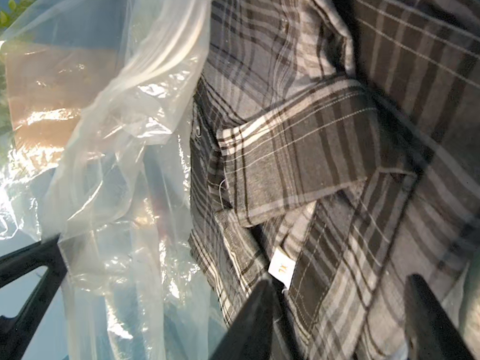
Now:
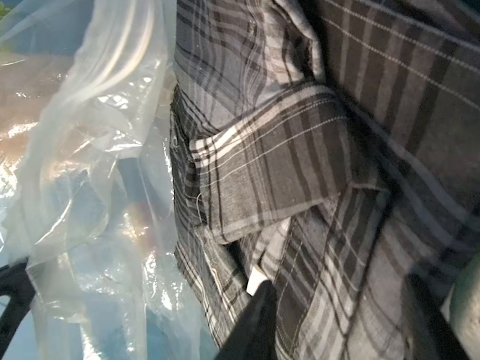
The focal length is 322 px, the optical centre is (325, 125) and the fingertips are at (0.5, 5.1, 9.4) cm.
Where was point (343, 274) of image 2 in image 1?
[367, 251]
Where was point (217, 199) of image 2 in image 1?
[242, 185]
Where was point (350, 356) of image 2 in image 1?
[370, 328]
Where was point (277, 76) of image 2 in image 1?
[309, 71]
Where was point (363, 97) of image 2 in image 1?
[393, 90]
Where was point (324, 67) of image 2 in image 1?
[355, 63]
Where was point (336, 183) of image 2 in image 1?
[365, 168]
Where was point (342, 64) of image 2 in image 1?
[373, 60]
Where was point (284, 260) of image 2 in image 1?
[307, 242]
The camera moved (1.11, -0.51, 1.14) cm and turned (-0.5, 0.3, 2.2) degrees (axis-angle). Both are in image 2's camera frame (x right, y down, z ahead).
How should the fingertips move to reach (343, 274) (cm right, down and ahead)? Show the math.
Match in image 1: (367, 251)
Lens distortion: small
With the camera's turn undone = (367, 251) rotated by (0.5, -0.3, -2.2) degrees = (370, 246)
Parallax in y = 246 - 274 = -28 px
Pixels from centre = 246 - 125 = 121 px
Depth = (focal length · move down - pixels from centre · move ahead) / parallax = (322 · (-0.51) - 121 · 1.14) / (-28) = (-164.22 - 137.94) / (-28) = -302.16 / (-28) = 10.8 cm
Right of the camera ≈ 0.6 cm
Down from the camera ≈ 4.7 cm
From the fingertips = (right, down, depth) - fingertips = (0.6, 4.7, 10.8) - (0.5, 5.1, 9.4) = (0.1, -0.4, 1.4) cm
Would closing now pinch that exact spot? maybe
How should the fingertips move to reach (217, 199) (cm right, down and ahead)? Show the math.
Match in image 1: (242, 185)
Lens distortion: small
With the camera's turn undone = (242, 185) rotated by (0.5, -0.3, -2.2) degrees = (243, 185)
Parallax in x = 243 - 217 = 26 px
Pixels from centre = 243 - 325 = -82 px
Depth = (focal length · move right - pixels from centre · move ahead) / parallax = (322 · 1.11 - (-82) · 1.14) / 26 = (357.42 - (-93.48)) / 26 = 450.9 / 26 = 17.3 cm
Right of the camera ≈ -5.9 cm
Down from the camera ≈ 3.7 cm
From the fingertips = (right, down, depth) - fingertips = (-5.9, 3.7, 17.3) - (0.5, 5.1, 9.4) = (-6.4, -1.4, 7.9) cm
Would closing now pinch that exact spot? no
